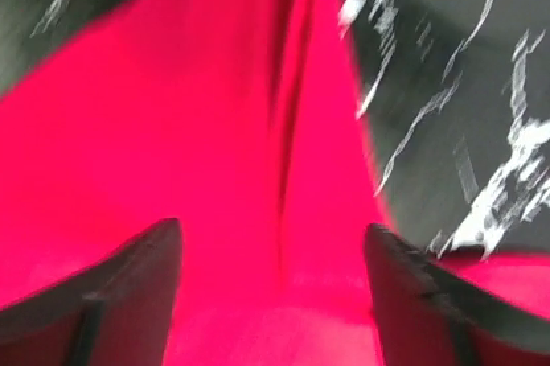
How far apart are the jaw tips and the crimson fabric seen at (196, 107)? About 58 mm.
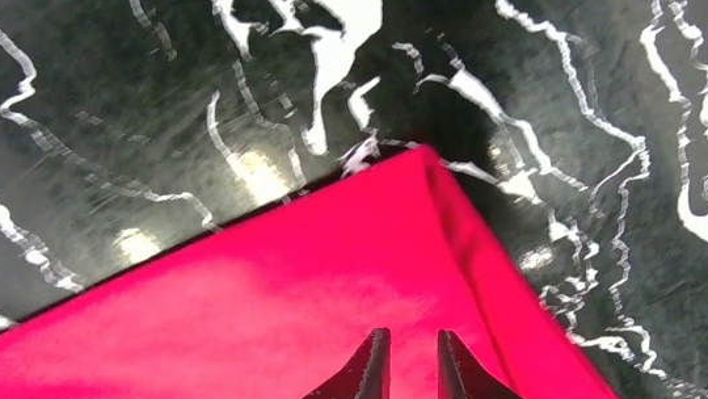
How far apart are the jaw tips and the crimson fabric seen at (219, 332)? About 75 mm.
